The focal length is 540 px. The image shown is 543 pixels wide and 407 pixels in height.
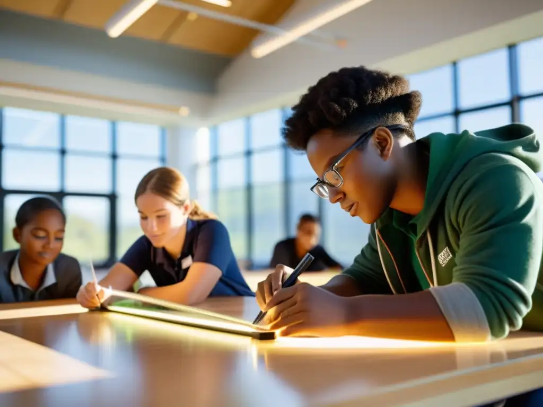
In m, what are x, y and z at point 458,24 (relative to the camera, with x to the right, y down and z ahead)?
(2.07, -1.98, 5.94)

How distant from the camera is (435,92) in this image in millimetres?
6918

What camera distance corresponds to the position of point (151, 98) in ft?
30.5

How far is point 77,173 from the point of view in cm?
960

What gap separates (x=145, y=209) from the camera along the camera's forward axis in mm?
2012

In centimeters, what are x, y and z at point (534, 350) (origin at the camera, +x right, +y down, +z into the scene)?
(38, 21, 77)

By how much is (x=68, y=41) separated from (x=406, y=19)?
5.04 meters

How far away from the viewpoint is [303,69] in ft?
26.3

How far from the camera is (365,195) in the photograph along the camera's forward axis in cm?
107

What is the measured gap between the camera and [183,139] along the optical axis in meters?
10.9

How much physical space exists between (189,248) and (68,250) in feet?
2.87

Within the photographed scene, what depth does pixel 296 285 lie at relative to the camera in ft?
3.01

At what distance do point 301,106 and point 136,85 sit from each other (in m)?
8.45

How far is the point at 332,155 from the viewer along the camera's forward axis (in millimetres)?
1072

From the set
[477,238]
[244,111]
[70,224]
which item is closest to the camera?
[477,238]

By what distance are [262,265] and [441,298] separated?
29.2 feet

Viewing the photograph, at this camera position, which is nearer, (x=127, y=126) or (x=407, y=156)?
(x=407, y=156)

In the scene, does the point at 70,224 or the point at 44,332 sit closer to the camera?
the point at 44,332

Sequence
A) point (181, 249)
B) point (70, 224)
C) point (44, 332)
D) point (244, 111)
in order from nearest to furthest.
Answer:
point (44, 332)
point (181, 249)
point (70, 224)
point (244, 111)

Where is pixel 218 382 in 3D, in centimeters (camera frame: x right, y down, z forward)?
(-6, 21, 64)

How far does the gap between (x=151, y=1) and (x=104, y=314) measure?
407 centimetres

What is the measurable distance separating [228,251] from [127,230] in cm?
831

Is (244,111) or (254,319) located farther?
(244,111)
